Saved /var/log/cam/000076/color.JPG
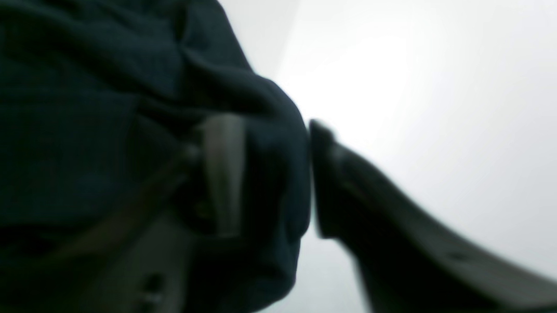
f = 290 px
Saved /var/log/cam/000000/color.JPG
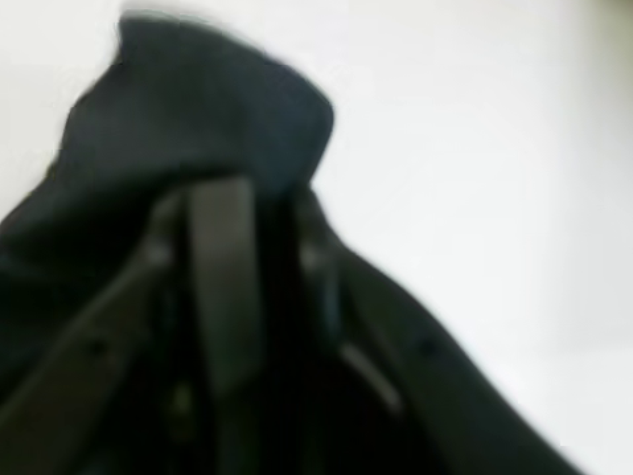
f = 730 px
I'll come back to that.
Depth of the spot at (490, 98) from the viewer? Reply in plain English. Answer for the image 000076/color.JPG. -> 33.0 cm.
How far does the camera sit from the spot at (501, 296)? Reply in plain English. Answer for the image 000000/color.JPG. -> It's roughly 34.7 cm from the lens.
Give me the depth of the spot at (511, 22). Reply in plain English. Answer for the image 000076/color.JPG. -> Depth: 37.6 cm.
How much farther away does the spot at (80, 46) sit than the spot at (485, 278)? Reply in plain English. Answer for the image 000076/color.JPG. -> The gap is 11.6 cm.
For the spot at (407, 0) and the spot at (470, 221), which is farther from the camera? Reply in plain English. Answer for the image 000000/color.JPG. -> The farther one is the spot at (407, 0).
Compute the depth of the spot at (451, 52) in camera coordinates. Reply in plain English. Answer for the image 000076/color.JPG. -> Its depth is about 32.5 cm.
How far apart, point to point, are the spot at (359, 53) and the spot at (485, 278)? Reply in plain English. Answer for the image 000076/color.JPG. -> The distance is about 26.9 cm.
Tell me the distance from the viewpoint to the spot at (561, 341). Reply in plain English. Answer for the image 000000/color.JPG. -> Close to 34.5 cm.
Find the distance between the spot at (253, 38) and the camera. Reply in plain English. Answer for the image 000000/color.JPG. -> The depth is 36.9 cm.
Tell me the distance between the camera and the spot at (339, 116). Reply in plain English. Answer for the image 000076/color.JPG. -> I'd estimate 26.0 cm.
